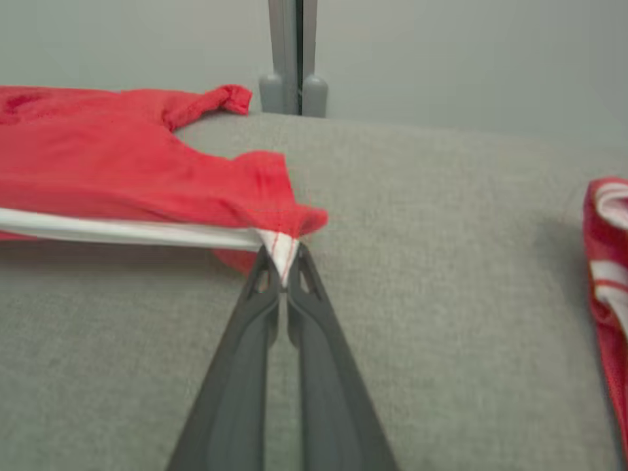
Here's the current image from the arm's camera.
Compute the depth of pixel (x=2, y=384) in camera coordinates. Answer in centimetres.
12.0 centimetres
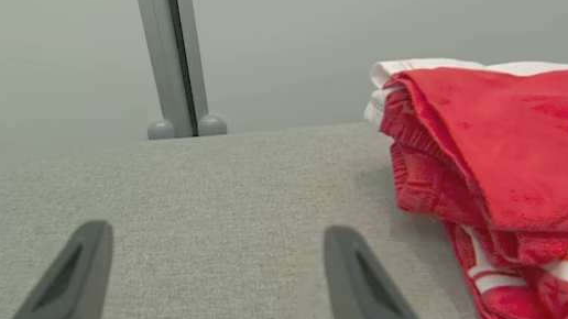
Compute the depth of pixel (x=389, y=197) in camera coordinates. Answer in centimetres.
33.9 centimetres
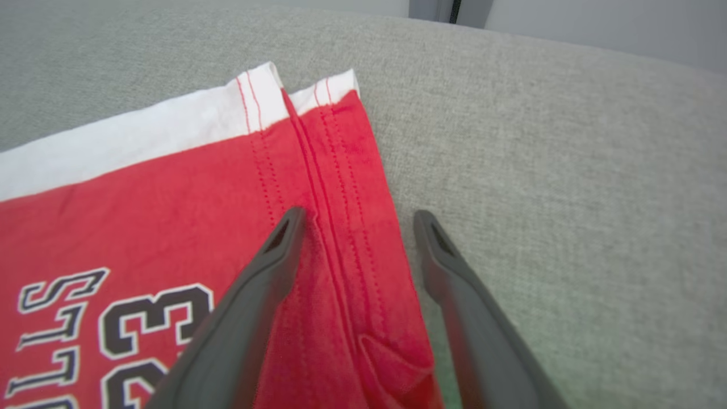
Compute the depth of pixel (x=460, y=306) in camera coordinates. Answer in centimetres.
6.9 centimetres
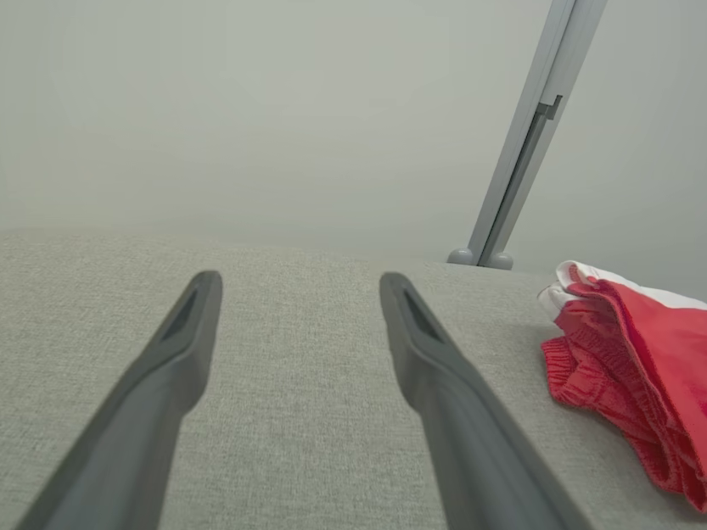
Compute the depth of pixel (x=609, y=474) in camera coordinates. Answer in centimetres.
23.2 centimetres
